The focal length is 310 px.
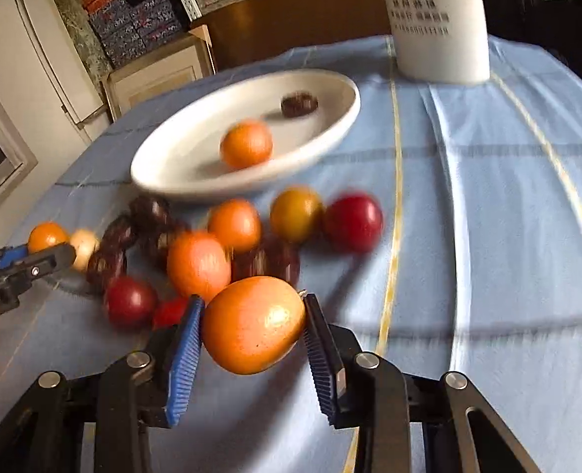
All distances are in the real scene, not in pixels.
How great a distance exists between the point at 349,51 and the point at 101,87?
1423mm

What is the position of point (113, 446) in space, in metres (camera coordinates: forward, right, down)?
(0.041, -0.032, 0.041)

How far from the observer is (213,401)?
0.145m

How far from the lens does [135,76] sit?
115.7 centimetres

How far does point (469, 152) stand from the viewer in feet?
0.736

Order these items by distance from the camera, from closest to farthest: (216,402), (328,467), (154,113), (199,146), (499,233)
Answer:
1. (328,467)
2. (216,402)
3. (499,233)
4. (199,146)
5. (154,113)

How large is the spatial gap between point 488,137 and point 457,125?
35 millimetres

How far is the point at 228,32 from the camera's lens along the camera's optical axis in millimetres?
1017

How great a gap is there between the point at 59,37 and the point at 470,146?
1701 millimetres

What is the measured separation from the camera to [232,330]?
9.9 cm

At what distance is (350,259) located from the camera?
0.619 ft

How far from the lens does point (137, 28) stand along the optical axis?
3.611ft

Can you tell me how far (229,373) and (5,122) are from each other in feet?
4.884

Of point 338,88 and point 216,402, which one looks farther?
point 338,88

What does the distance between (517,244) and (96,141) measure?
0.730 m

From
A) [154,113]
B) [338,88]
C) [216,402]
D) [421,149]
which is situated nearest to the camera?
[216,402]

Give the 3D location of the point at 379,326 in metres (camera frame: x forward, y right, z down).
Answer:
(0.153, 0.048, 0.048)

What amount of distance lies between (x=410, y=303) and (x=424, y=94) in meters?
0.275

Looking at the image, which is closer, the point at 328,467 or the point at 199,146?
the point at 328,467

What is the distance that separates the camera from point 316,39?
0.985 metres

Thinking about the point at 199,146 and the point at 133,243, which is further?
the point at 199,146

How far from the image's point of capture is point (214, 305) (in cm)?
10.6

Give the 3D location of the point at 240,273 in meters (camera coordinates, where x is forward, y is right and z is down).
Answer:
(0.180, -0.030, 0.022)
